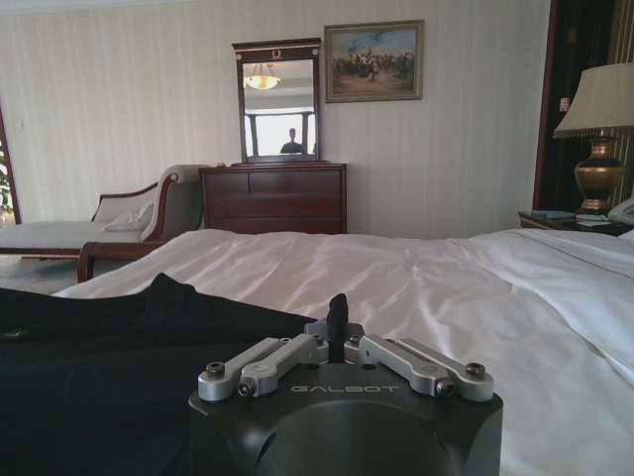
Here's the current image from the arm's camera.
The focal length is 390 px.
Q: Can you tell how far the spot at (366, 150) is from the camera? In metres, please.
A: Maybe 3.352 metres.
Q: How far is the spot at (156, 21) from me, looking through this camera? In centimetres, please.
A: Its depth is about 332.2 centimetres.
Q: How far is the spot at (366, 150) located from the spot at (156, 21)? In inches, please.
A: approx 83.5 inches
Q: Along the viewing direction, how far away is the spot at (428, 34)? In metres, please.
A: Depth: 3.104 metres.
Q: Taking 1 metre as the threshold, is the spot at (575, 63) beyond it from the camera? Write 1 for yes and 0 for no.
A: 1
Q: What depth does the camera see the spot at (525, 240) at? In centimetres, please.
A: It's 114.6 centimetres away.
